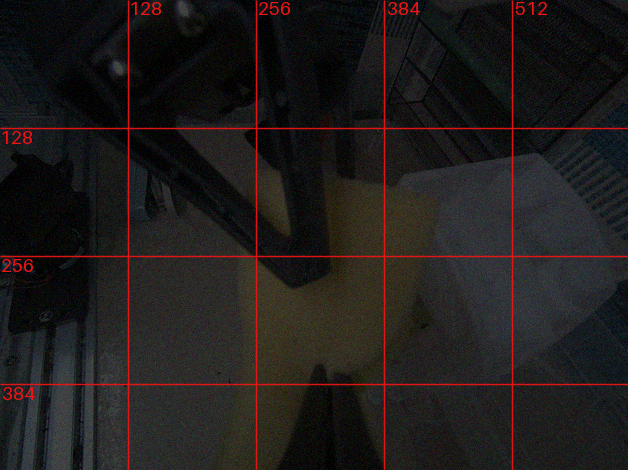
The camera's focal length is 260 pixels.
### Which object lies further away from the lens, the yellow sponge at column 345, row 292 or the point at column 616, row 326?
the point at column 616, row 326

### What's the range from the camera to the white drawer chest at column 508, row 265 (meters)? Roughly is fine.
~0.25 meters

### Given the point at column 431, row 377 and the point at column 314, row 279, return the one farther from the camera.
the point at column 431, row 377

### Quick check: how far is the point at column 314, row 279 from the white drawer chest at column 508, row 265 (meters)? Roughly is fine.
~0.25 meters

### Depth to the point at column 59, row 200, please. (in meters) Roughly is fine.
~0.33 meters

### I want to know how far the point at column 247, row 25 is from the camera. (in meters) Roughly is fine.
~0.07 meters

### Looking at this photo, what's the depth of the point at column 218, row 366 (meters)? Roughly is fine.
~0.37 meters

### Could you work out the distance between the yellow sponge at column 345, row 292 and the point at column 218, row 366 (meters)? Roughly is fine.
~0.34 meters

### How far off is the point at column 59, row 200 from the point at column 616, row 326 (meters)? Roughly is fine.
~0.86 meters

